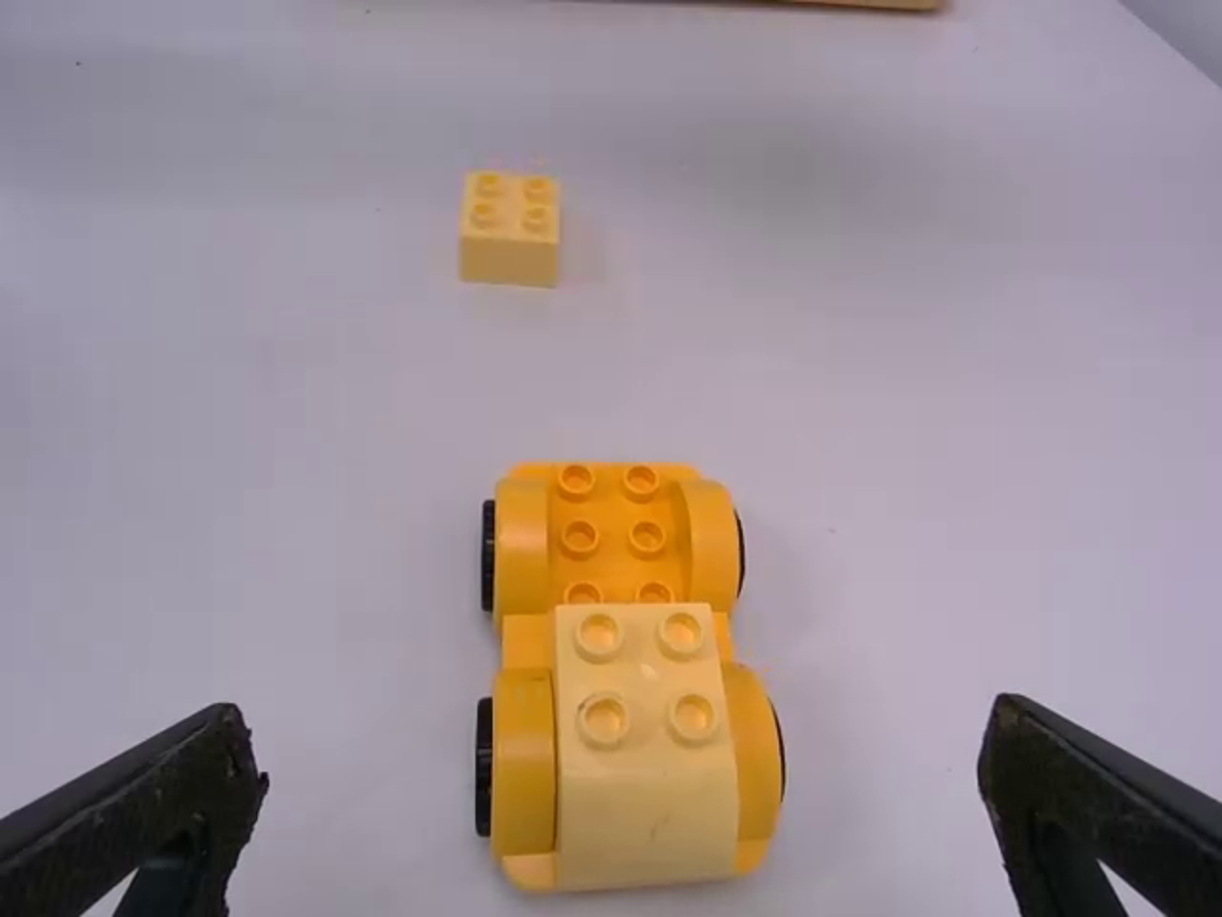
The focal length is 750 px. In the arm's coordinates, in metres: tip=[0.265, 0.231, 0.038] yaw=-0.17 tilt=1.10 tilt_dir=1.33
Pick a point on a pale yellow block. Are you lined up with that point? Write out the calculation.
Pale yellow block: pixel (646, 767)
Going straight down, the gripper lands at: (583, 817)
Offset right in the picture: about 0.010 m
Offset up in the picture: about 0.008 m
Picture right, in the arm's axes = (cos(yaw), sin(yaw)) = (cos(-0.17), sin(-0.17)) = (0.986, -0.169)
Picture up, in the arm's axes = (-sin(yaw), cos(yaw)) = (0.169, 0.986)
Move = offset right * picture right + offset up * picture up = 0.010 * (0.986, -0.169) + 0.008 * (0.169, 0.986) = (0.011, 0.006) m
Goal = tip + move = (0.265, 0.231) + (0.011, 0.006) = (0.276, 0.237) m
Distance to move = sqrt(0.011^2 + 0.006^2) = 0.013 m
Lined up (within 0.02 m)? 0.013 < 0.02, so yes
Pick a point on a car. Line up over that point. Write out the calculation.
Car: pixel (613, 537)
Going straight down, the gripper lands at: (583, 817)
Offset right in the picture: about 0.007 m
Offset up in the picture: about 0.066 m
Picture right, in the arm's axes = (cos(yaw), sin(yaw)) = (cos(-0.17), sin(-0.17)) = (0.986, -0.169)
Picture up, in the arm's axes = (-sin(yaw), cos(yaw)) = (0.169, 0.986)
Move = offset right * picture right + offset up * picture up = 0.007 * (0.986, -0.169) + 0.066 * (0.169, 0.986) = (0.018, 0.064) m
Goal = tip + move = (0.265, 0.231) + (0.018, 0.064) = (0.283, 0.295) m
Distance to move = sqrt(0.018^2 + 0.064^2) = 0.066 m
Lined up before moving (within 0.02 m)? 0.066 >= 0.02, so no
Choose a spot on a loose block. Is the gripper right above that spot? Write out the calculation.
Loose block: pixel (508, 232)
Going straight down, the gripper lands at: (583, 817)
Offset right in the picture: about -0.027 m
Offset up in the picture: about 0.177 m
Picture right, in the arm's axes = (cos(yaw), sin(yaw)) = (cos(-0.17), sin(-0.17)) = (0.986, -0.169)
Picture up, in the arm's axes = (-sin(yaw), cos(yaw)) = (0.169, 0.986)
Move = offset right * picture right + offset up * picture up = -0.027 * (0.986, -0.169) + 0.177 * (0.169, 0.986) = (0.003, 0.179) m
Goal = tip + move = (0.265, 0.231) + (0.003, 0.179) = (0.268, 0.410) m
Distance to move = sqrt(0.003^2 + 0.179^2) = 0.179 m
Lined up (within 0.02 m)? 0.179 >= 0.02, so no
